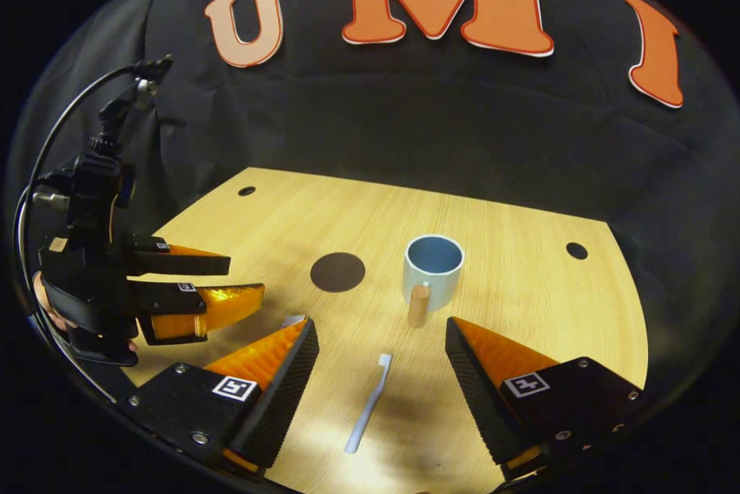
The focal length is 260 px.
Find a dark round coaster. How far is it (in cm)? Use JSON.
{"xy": [338, 270], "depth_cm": 38.0}
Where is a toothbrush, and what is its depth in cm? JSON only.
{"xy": [384, 358], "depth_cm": 24.9}
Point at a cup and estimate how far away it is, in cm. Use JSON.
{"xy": [434, 254], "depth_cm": 31.9}
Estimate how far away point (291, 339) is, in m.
0.113
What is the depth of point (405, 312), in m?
0.307
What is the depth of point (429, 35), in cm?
33.1
